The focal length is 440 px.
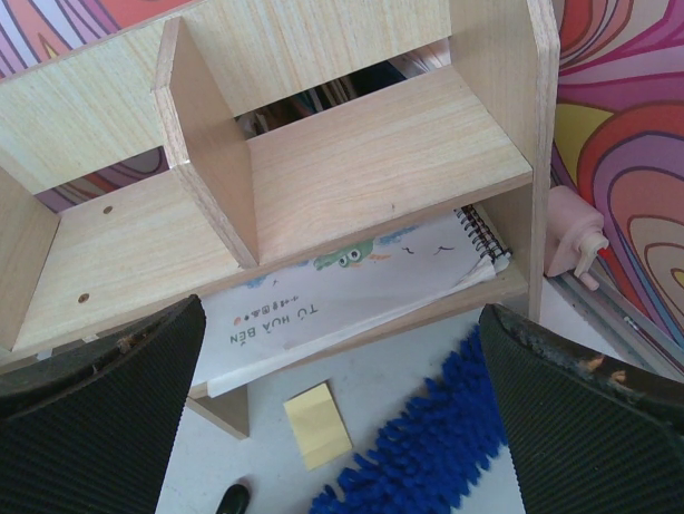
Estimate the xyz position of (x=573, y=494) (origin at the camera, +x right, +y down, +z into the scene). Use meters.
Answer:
(0.048, 0.049, 0.089)

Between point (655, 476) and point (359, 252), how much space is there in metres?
0.346

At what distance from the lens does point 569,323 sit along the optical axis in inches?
18.12

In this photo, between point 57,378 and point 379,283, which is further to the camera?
point 379,283

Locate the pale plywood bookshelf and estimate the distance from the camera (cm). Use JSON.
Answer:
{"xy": [359, 155], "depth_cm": 32.1}

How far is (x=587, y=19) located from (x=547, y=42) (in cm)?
19.5

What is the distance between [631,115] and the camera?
35.7cm

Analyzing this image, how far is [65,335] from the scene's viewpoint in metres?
0.301

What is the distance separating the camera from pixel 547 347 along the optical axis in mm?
103

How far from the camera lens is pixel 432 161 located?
29.5 centimetres

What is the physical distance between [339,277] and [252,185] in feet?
0.388

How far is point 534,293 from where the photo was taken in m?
0.367

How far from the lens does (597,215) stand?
45.0cm

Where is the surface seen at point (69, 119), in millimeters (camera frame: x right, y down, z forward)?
(-203, -102, 328)

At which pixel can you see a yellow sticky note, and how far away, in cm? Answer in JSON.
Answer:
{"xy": [318, 425], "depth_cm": 46.3}

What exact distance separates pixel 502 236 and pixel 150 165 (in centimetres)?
56.9

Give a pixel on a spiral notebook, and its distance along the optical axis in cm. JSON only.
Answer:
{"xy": [348, 288], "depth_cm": 39.1}

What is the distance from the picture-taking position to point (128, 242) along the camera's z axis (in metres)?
0.340

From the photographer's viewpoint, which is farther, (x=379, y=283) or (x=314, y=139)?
(x=379, y=283)
